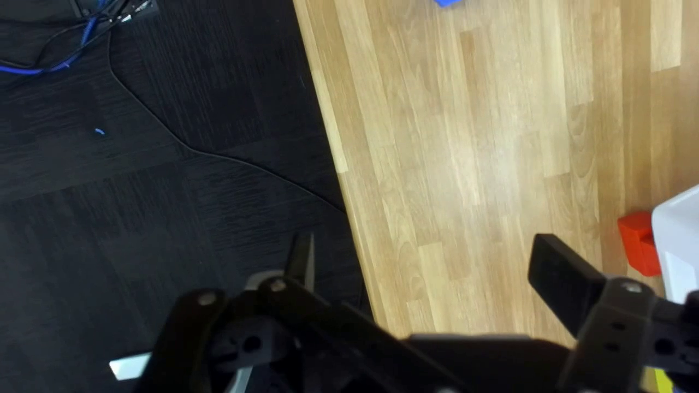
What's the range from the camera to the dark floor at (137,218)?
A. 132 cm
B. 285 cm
A. 132 cm
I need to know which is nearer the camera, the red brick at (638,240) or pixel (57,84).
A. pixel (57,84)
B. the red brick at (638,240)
B. the red brick at (638,240)
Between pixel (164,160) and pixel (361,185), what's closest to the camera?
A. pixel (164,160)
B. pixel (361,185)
B. pixel (361,185)
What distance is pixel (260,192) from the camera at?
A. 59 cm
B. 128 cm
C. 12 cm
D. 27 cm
B. 128 cm
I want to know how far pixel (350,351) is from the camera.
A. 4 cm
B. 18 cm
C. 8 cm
C. 8 cm
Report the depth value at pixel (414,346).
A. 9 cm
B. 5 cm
A. 9 cm
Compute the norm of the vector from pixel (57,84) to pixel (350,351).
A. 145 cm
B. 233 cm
A. 145 cm
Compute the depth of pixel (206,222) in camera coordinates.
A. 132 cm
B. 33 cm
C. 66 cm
A. 132 cm
